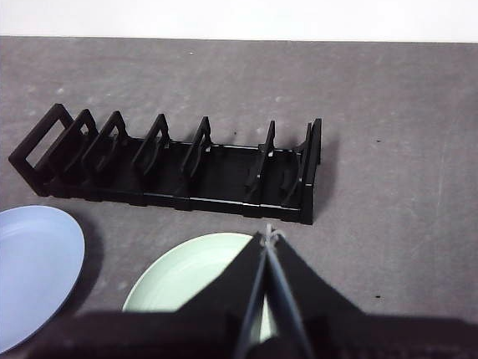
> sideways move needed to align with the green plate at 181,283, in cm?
10.4 centimeters left.
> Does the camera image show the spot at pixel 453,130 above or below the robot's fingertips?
Above.
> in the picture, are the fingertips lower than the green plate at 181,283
No.
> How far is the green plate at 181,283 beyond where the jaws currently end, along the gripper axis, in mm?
250 millimeters.
